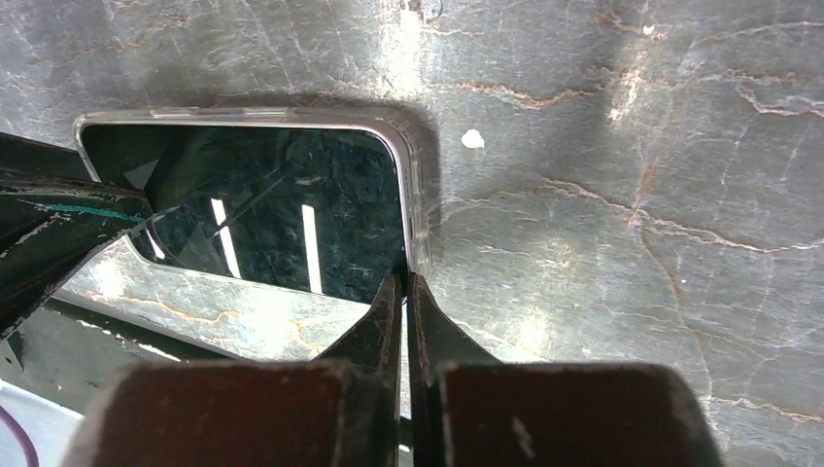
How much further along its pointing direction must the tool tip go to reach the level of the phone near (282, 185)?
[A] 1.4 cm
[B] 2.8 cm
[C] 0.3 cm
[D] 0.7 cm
B

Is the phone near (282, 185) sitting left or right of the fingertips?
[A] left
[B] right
A

